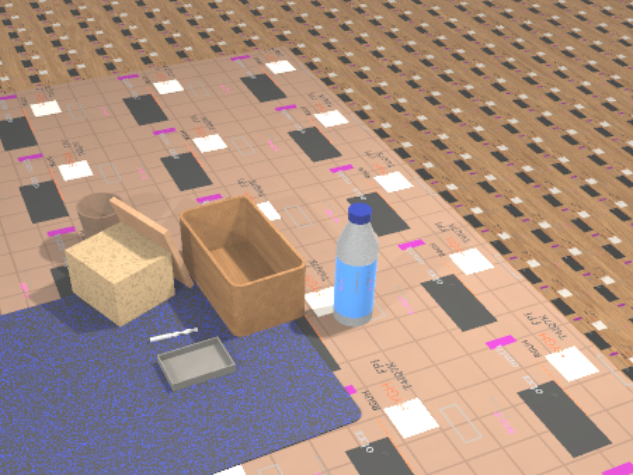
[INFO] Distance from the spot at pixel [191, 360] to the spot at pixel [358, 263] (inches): 10 in
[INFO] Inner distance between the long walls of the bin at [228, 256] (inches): 4 in
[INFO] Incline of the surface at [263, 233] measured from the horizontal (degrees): 90°
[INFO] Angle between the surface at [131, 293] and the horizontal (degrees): 90°
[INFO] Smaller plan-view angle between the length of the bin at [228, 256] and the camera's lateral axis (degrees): 61°
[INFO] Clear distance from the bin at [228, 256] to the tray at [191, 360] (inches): 1 in
